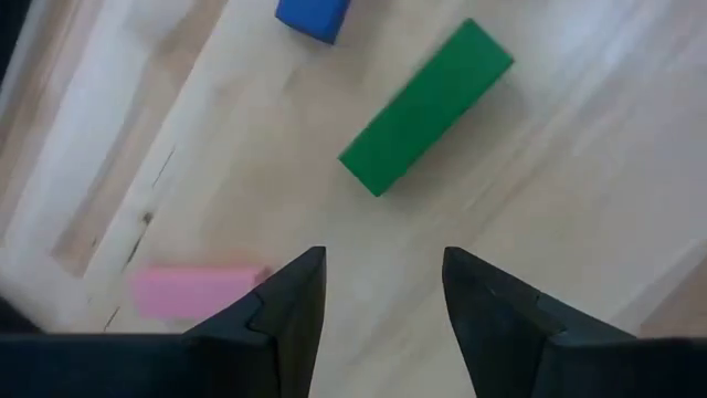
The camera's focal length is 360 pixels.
Seen from the camera, does reaching the pink block at 193,290 from its left put the hand between the green block at 425,106 and the pink block at 193,290? -> no
Reading the scene left to right like a line of text, which comes first, the green block at 425,106 or the blue-purple block at 315,17? -> the blue-purple block
To push the blue-purple block at 315,17 away from the pink block at 193,290, which side of the blue-purple block at 315,17 does my hand go on, right or left, from the camera's view? -> left
